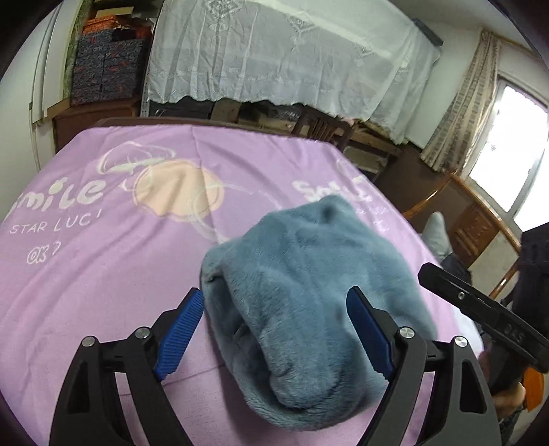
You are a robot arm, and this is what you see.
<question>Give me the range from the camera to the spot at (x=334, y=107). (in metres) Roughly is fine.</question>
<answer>The spot at (x=334, y=107) sits about 1.21 metres away.</answer>
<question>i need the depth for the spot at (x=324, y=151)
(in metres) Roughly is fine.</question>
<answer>Estimated at 0.72 metres.</answer>
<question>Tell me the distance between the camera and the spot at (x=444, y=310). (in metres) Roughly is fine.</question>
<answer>Somewhere near 0.30 metres.</answer>
